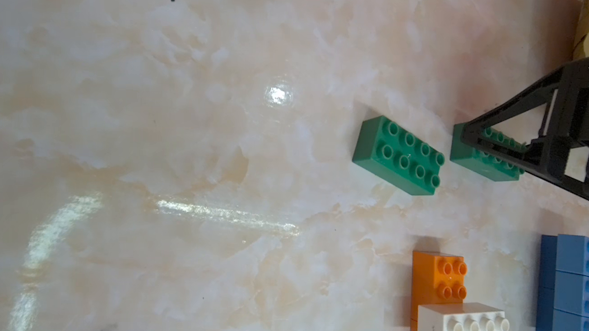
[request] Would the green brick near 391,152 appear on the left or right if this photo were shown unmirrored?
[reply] right
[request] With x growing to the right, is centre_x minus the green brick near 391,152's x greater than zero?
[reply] no
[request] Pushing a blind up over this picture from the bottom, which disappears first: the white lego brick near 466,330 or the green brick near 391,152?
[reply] the white lego brick
